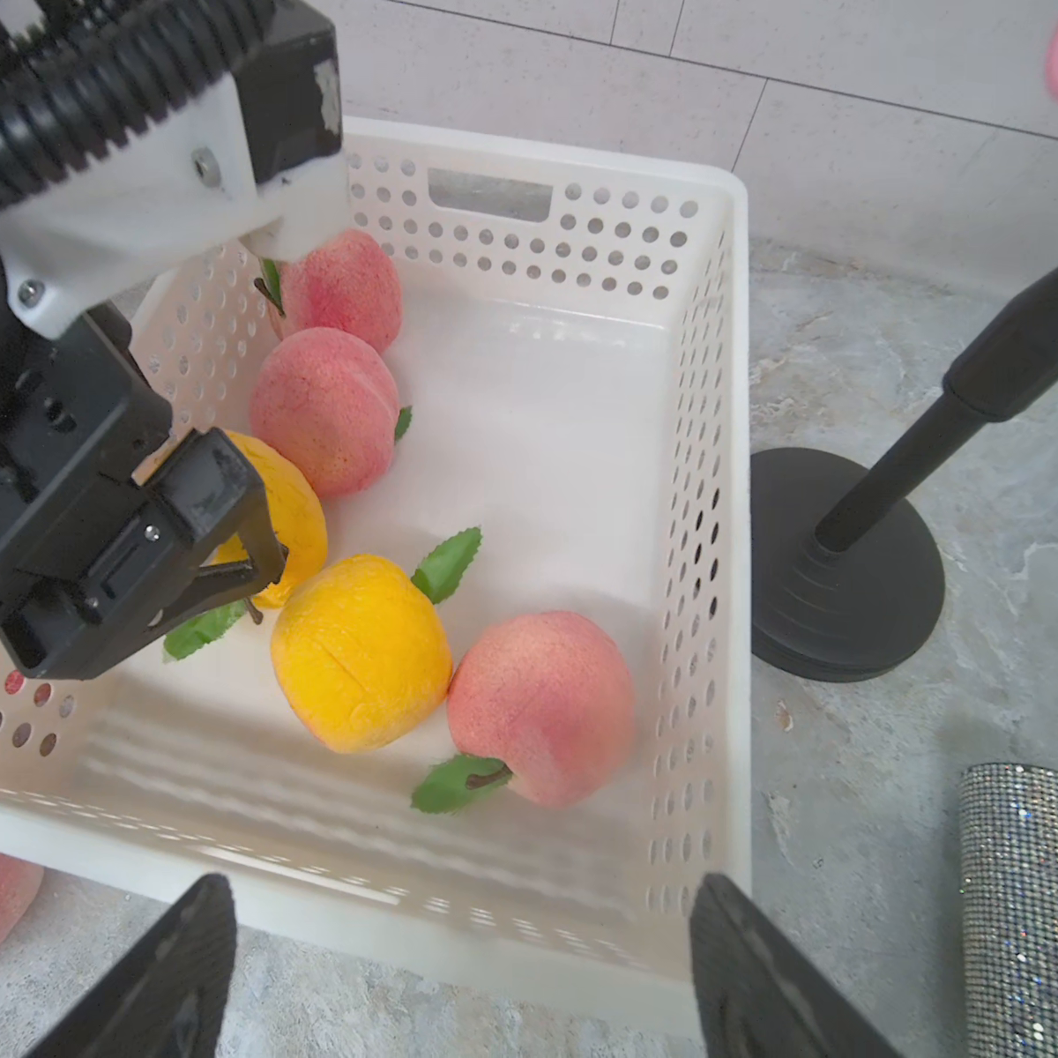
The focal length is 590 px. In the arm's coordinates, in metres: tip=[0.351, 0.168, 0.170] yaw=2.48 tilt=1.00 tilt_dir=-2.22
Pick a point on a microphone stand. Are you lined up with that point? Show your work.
Microphone stand: pixel (847, 577)
Where the gripper would land, going straight down: (464, 913)
Gap right in the image ≈ 0.175 m
Gap up in the image ≈ 0.129 m
Image right, in the arm's axes = (cos(yaw), sin(yaw)) = (cos(2.48), sin(2.48)) = (-0.789, 0.614)
Image up, in the arm's axes = (-sin(yaw), cos(yaw)) = (-0.614, -0.789)
Move = gap right · image right + gap up · image up = 0.175 · (-0.789, 0.614) + 0.129 · (-0.614, -0.789) = (-0.217, 0.006) m
Goal = tip + move = (0.351, 0.168) + (-0.217, 0.006) = (0.134, 0.174) m
Distance to move = √((-0.217)² + 0.006²) = 0.217 m
Lined up (within 0.02 m)? 0.217 ≥ 0.02, so no
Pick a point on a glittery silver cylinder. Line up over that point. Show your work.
Glittery silver cylinder: pixel (1034, 908)
Where the gripper would land, going straight down: (464, 913)
Gap right in the image ≈ 0.194 m
Gap up in the image ≈ 0.005 m
Image right, in the arm's axes = (cos(yaw), sin(yaw)) = (cos(2.48), sin(2.48)) = (-0.789, 0.614)
Image up, in the arm's axes = (-sin(yaw), cos(yaw)) = (-0.614, -0.789)
Move = gap right · image right + gap up · image up = 0.194 · (-0.789, 0.614) + 0.005 · (-0.614, -0.789) = (-0.156, 0.115) m
Goal = tip + move = (0.351, 0.168) + (-0.156, 0.115) = (0.195, 0.283) m
Distance to move = √((-0.156)² + 0.115²) = 0.194 m
Lined up before the move (within 0.02 m)? 0.194 ≥ 0.02, so no
